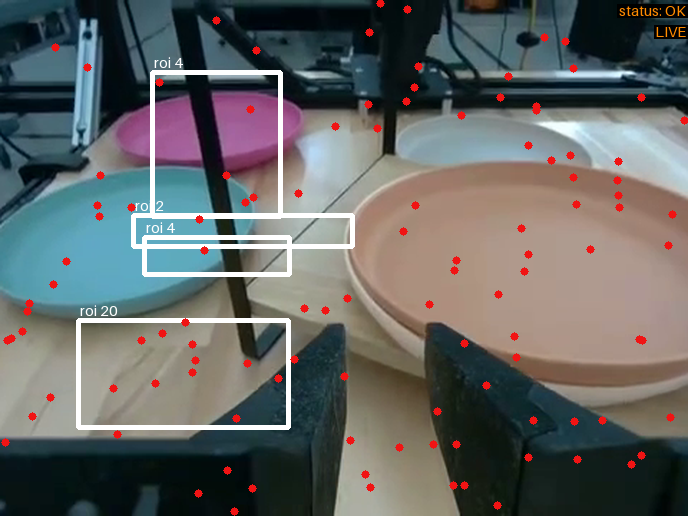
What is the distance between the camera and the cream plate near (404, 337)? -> approximately 18.7 cm
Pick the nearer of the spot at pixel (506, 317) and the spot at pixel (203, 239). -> the spot at pixel (506, 317)
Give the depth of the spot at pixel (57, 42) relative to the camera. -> approximately 266.3 cm
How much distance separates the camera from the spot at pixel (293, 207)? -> approximately 38.8 cm
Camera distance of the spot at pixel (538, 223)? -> approximately 25.9 cm
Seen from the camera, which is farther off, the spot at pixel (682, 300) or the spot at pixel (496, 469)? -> the spot at pixel (682, 300)
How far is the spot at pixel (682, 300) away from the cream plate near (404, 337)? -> approximately 12.6 cm
